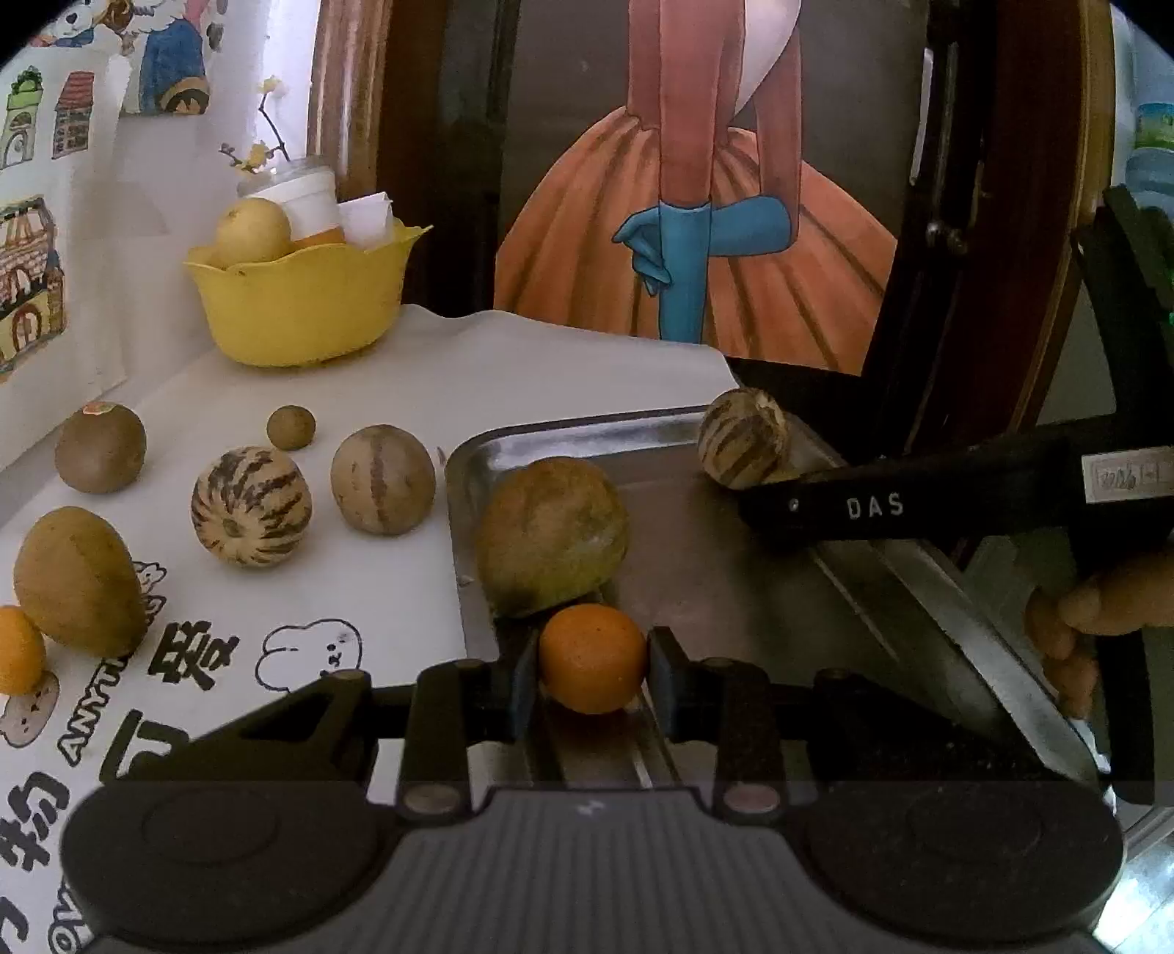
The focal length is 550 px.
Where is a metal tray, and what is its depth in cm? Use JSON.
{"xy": [886, 610], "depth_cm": 20.8}
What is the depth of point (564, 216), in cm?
65.8
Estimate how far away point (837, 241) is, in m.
0.683
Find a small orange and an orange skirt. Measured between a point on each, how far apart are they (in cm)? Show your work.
Small orange: at (593, 654), depth: about 13.8 cm
Orange skirt: at (805, 303), depth: about 74.0 cm
Gap across the image: about 47.9 cm
Depth gap = 74.0 - 13.8 = 60.2 cm
Distance = sqrt(gap across the image^2 + depth gap^2) = sqrt(47.9^2 + 60.2^2) = 76.9 cm
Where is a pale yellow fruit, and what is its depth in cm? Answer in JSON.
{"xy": [254, 230], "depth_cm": 27.0}
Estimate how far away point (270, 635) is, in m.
0.174
